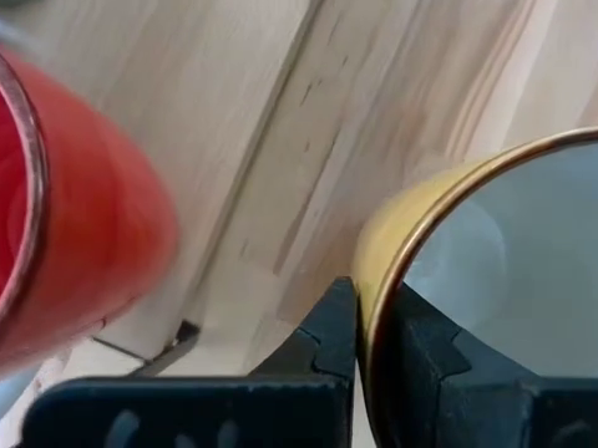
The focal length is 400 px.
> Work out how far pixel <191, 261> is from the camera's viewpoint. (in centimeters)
Around 18.3 centimeters.
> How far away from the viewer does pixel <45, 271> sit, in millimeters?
That's 85 millimeters.
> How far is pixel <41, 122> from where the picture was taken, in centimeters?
8.3 centimeters.
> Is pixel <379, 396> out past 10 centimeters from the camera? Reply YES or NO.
NO
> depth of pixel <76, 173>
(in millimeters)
About 93 millimeters from the camera.
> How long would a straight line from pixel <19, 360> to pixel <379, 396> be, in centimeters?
Somewhere around 8.0 centimeters.
